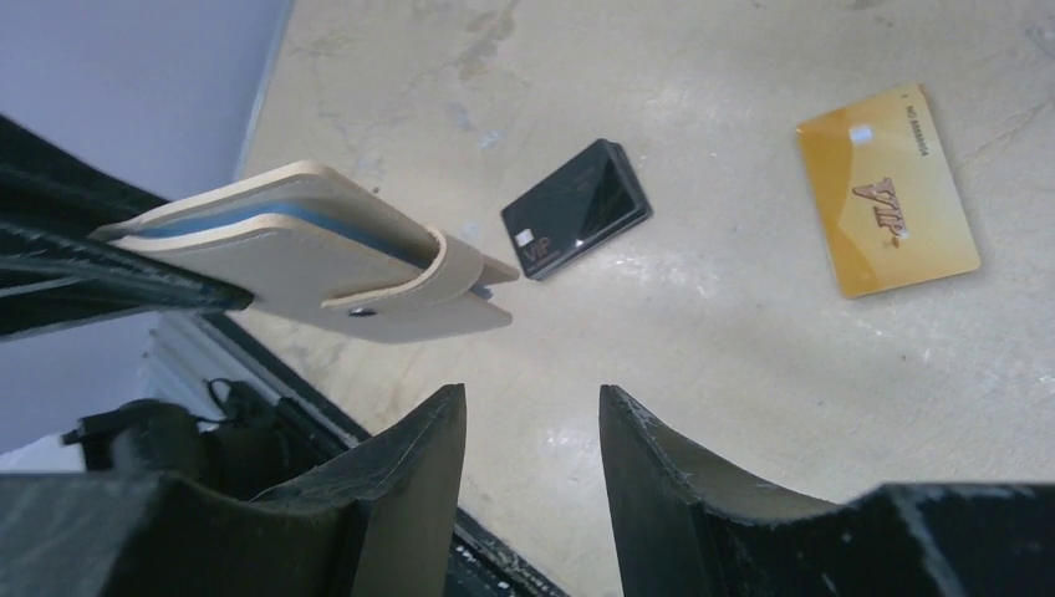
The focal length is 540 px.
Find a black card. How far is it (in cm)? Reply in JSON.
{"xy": [577, 207], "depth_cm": 33.7}
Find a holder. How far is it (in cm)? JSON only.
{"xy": [311, 249], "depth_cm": 12.7}
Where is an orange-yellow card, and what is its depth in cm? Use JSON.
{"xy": [887, 189], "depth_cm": 24.8}
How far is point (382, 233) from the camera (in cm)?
13.9
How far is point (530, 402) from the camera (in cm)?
35.6
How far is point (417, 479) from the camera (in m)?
0.089
